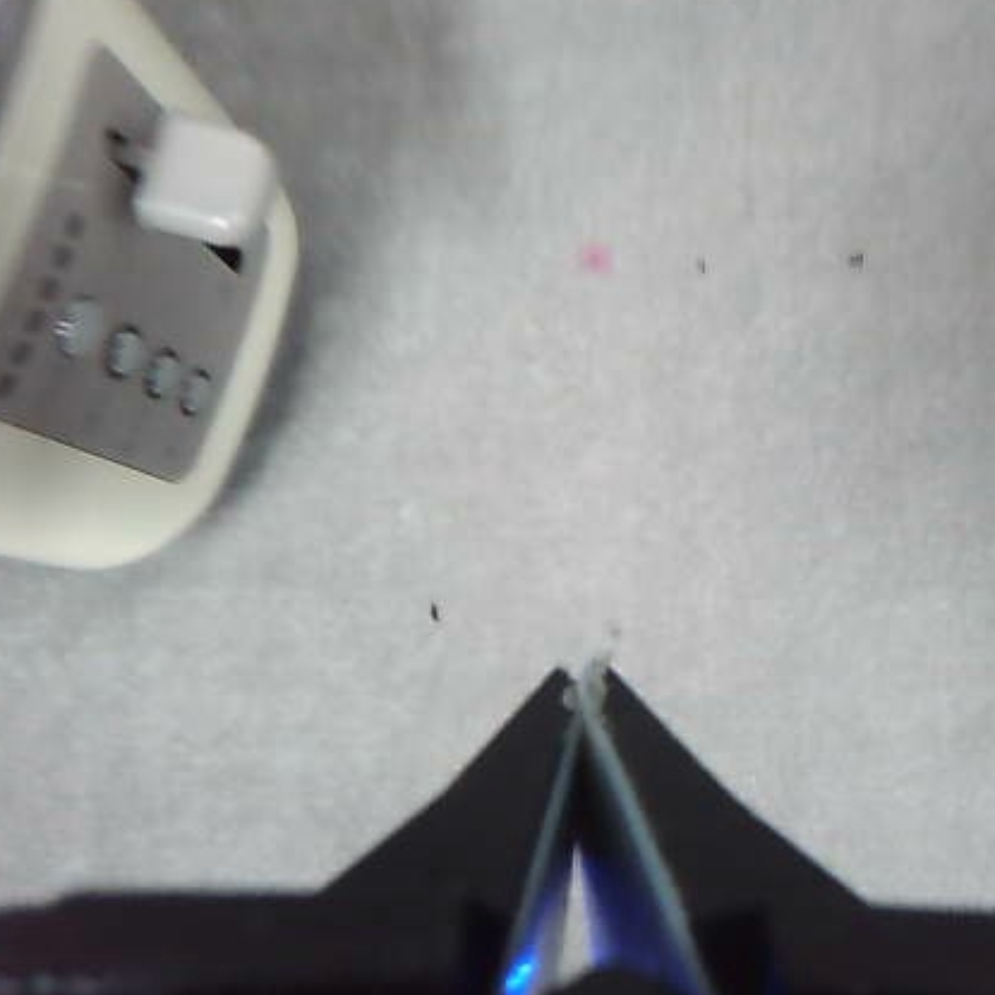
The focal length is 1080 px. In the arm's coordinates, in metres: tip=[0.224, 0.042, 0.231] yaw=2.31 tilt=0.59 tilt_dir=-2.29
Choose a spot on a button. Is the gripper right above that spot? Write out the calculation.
Button: pixel (80, 327)
Going straight down, the gripper lands at: (645, 703)
Error right in the image ~ -0.124 m
Error up in the image ~ 0.081 m
Image right, in the arm's axes = (cos(yaw), sin(yaw)) = (cos(2.31), sin(2.31)) = (-0.674, 0.739)
Image up, in the arm's axes = (-sin(yaw), cos(yaw)) = (-0.739, -0.674)
Move = error right * image right + error up * image up = -0.124 * (-0.674, 0.739) + 0.081 * (-0.739, -0.674) = (0.024, -0.146) m
Target = tip + move = (0.224, 0.042) + (0.024, -0.146) = (0.248, -0.104) m
Length of the move = sqrt(0.024**2 + (-0.146)**2) = 0.148 m
Lined up (within 0.02 m)? 0.148 >= 0.02, so no
